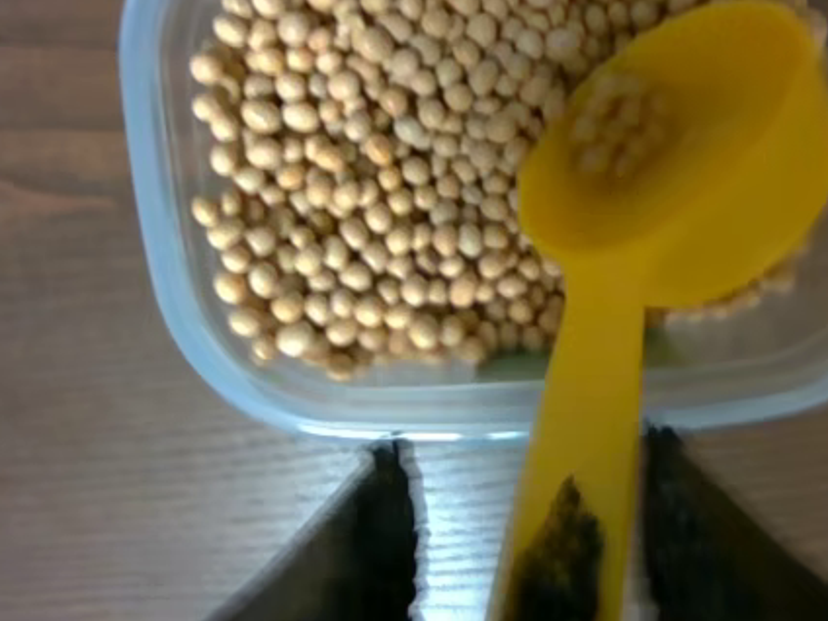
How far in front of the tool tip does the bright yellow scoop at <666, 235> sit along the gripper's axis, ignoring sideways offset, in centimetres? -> 4.0 centimetres
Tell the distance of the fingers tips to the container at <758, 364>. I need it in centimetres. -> 6.8 centimetres
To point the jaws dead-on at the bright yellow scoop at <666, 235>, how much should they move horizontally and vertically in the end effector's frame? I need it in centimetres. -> Right: 3.0 centimetres, up: 2.7 centimetres
